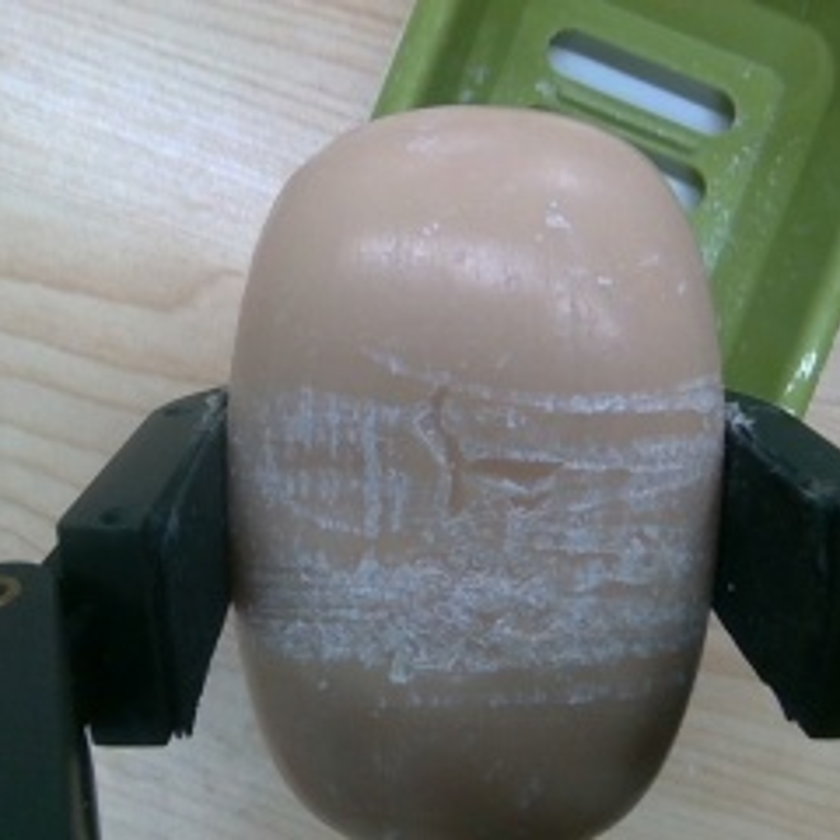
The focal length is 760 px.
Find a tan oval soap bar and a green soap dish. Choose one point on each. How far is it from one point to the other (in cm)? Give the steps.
Tan oval soap bar: at (477, 397), depth ~ 6.8 cm
Green soap dish: at (761, 92), depth ~ 15.2 cm
Offset in the image plane ~ 9.1 cm
Depth offset = 15.2 - 6.8 = 8.4 cm
Distance = sqrt(offset in the image plane**2 + depth offset**2) = sqrt(9.1**2 + 8.4**2) = 12.4 cm
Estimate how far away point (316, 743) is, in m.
0.080
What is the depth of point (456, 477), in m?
0.071
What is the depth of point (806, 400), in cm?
13.4
